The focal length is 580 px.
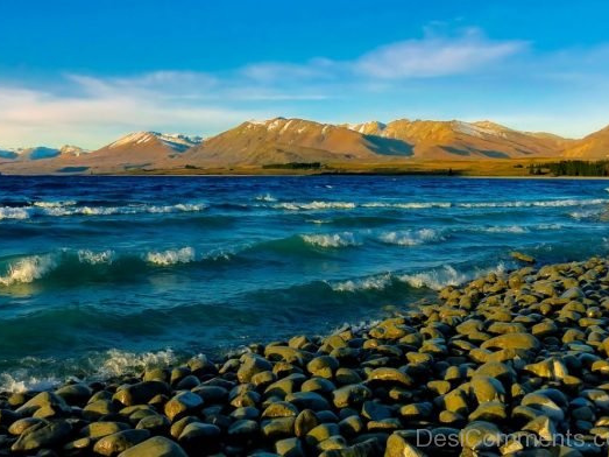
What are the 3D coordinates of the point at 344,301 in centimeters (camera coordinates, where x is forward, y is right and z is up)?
(1317, 90, -166)

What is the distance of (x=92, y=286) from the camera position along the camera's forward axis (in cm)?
1395

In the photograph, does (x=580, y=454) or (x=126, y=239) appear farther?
(x=126, y=239)

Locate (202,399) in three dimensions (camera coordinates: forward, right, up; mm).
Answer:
(6289, -1122, -1868)

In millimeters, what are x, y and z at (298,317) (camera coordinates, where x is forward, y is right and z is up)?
(11710, -119, -1813)

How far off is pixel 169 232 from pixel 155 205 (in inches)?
655

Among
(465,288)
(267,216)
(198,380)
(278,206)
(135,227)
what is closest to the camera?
(198,380)

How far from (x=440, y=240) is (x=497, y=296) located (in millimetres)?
11326

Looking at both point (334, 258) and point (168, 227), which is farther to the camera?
point (168, 227)

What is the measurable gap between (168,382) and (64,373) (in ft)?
6.16

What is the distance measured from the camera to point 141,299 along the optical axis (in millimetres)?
12632

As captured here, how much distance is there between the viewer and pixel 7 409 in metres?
6.20

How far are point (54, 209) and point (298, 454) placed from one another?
34612mm

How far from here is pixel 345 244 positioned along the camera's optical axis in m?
21.5

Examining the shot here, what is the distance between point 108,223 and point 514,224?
2147 cm

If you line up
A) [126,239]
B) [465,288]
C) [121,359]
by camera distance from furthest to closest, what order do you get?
[126,239]
[465,288]
[121,359]

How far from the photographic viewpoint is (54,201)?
146 feet

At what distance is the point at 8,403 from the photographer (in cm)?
661

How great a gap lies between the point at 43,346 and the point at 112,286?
490 cm

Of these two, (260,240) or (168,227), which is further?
(168,227)

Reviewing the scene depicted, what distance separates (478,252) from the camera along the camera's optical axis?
68.8 ft

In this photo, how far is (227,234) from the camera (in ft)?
80.1

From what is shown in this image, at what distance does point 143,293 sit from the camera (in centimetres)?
1322
